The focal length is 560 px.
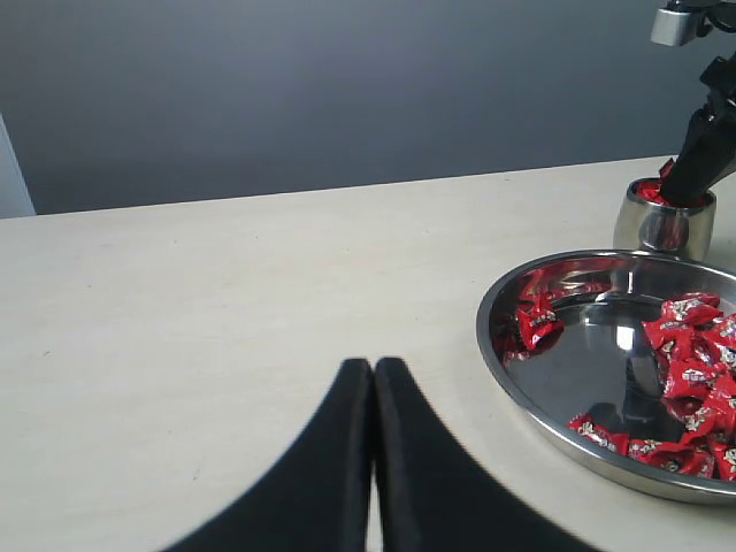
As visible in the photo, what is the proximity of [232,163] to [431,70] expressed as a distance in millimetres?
348

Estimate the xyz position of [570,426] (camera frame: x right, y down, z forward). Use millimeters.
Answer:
(131, 113, 366)

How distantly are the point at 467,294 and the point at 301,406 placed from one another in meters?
0.192

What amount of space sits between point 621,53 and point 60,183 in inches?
36.26

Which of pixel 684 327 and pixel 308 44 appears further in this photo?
pixel 308 44

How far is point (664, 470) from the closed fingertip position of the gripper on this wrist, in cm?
24.5

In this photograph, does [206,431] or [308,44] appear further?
[308,44]

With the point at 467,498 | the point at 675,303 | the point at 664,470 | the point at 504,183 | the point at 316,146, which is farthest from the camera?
the point at 316,146

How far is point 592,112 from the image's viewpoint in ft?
3.281

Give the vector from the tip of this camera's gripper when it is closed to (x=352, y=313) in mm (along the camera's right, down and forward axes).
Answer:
(-13, 22, 367)

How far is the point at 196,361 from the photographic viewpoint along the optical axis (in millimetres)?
434

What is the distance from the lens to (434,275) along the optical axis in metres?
0.538

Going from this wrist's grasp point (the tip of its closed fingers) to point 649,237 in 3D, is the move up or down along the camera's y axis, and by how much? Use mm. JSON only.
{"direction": "up", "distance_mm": 43}

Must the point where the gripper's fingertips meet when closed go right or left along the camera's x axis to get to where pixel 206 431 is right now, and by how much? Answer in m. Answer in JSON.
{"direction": "left", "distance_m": 0.106}

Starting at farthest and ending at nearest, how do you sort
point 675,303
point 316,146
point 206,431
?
point 316,146
point 675,303
point 206,431

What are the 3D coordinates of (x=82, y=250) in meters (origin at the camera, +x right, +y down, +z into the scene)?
(-0.293, 0.000, 0.589)

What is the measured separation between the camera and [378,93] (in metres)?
0.898

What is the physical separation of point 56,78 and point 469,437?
75.2cm

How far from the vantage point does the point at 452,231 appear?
2.023ft

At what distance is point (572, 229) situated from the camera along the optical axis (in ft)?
2.039

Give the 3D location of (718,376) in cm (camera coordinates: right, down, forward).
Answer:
(23.2, 8.3, 37.7)

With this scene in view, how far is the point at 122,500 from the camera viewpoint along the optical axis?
32.8 cm

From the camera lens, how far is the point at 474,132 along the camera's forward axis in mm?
974

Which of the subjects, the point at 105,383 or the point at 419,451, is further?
the point at 105,383

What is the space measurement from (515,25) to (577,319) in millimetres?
592

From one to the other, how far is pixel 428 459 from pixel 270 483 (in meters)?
0.021

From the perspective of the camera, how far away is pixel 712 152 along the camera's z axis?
1.490ft
